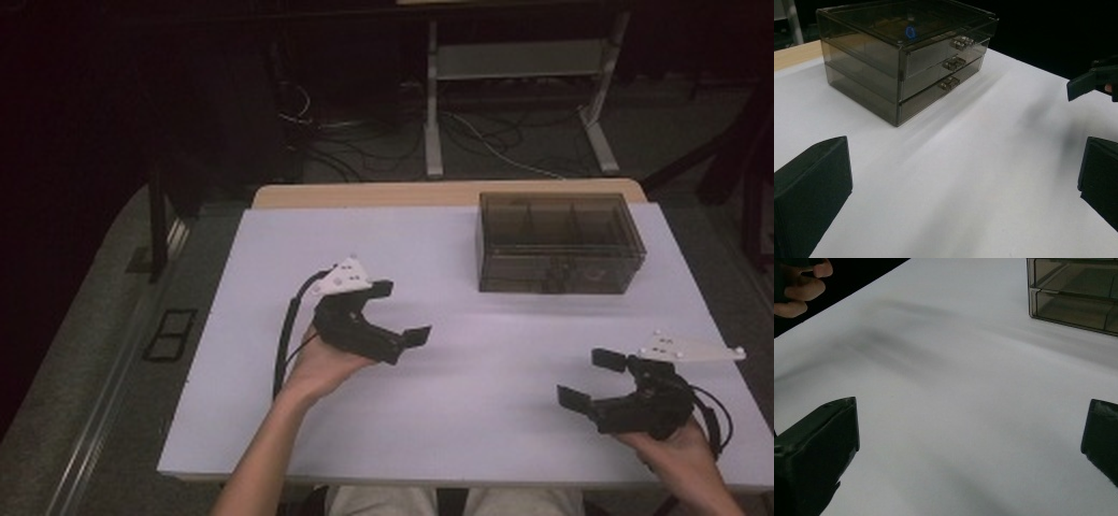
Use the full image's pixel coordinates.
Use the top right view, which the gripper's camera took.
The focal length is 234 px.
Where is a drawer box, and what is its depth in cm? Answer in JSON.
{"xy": [904, 59], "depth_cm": 23.9}
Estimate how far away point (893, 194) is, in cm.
22.8
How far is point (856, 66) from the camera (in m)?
0.280
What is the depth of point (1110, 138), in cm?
36.1
